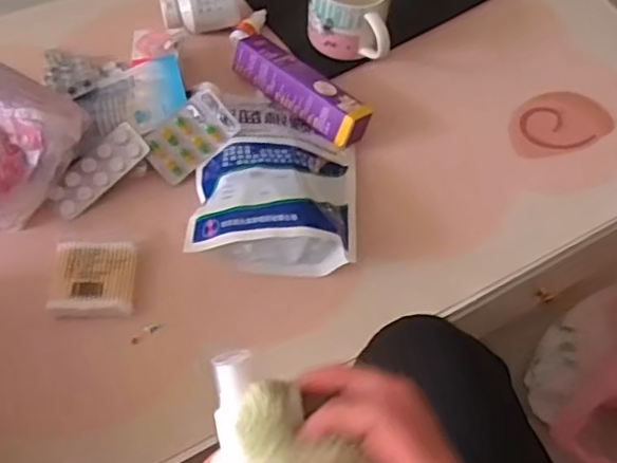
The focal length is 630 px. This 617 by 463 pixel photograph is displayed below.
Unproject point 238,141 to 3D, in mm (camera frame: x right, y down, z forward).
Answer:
(-76, -97, 682)

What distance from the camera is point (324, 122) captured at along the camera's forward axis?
28.07 inches

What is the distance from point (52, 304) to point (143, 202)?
0.147 metres

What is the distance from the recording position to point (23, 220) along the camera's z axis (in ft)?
2.102

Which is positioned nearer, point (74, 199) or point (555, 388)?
point (74, 199)

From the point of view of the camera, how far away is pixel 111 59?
2.555 ft

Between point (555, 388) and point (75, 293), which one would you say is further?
point (555, 388)

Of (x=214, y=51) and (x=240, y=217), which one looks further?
(x=214, y=51)

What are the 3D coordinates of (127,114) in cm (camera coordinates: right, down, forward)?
(-19.5, -12.6, 68.3)

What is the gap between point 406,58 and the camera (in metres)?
0.804

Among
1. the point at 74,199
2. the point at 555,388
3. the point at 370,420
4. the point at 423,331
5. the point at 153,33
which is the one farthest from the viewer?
the point at 555,388

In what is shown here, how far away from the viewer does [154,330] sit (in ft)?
1.991

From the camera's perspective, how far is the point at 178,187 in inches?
27.28

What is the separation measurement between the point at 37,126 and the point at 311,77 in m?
0.300

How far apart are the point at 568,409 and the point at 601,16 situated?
1.771 ft

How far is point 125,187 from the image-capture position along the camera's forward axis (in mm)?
680

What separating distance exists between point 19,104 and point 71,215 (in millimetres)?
124

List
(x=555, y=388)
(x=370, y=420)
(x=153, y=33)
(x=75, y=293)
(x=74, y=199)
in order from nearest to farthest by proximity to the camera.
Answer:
(x=370, y=420) < (x=75, y=293) < (x=74, y=199) < (x=153, y=33) < (x=555, y=388)

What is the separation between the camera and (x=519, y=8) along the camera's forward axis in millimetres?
844

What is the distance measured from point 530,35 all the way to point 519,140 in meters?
0.173

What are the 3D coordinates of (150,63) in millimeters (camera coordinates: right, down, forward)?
(-175, -185, 701)

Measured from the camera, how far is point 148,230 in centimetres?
63.9

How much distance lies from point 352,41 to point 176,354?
16.39 inches
